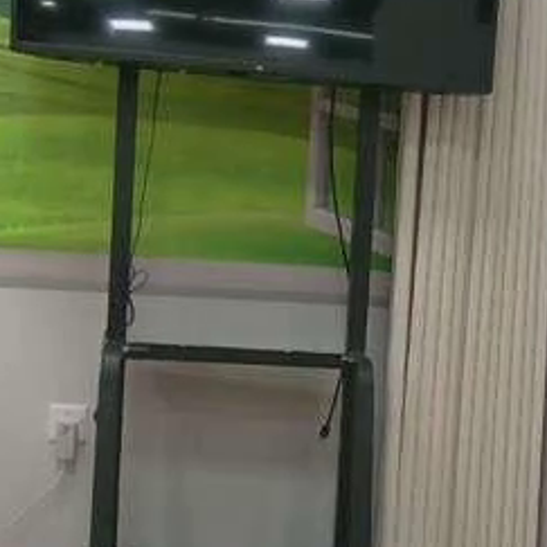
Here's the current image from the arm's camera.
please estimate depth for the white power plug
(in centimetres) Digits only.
198.6
